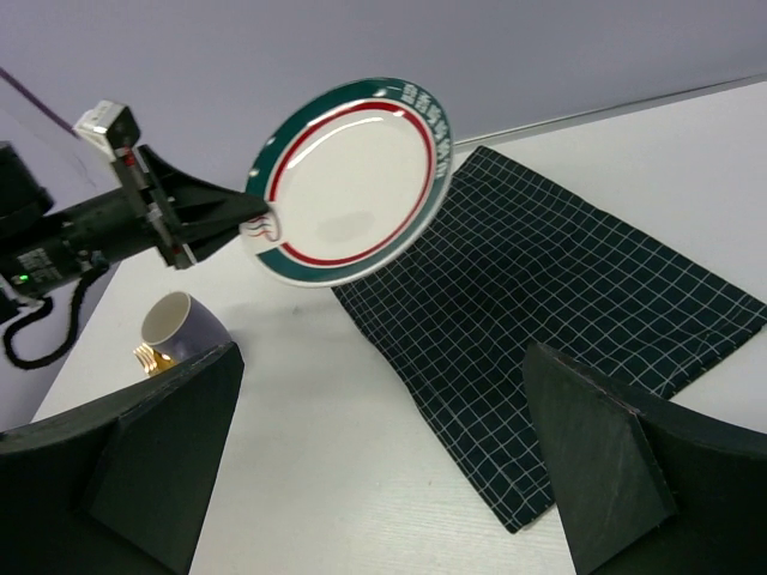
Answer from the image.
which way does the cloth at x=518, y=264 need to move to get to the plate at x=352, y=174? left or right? left
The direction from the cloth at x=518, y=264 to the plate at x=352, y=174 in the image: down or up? up
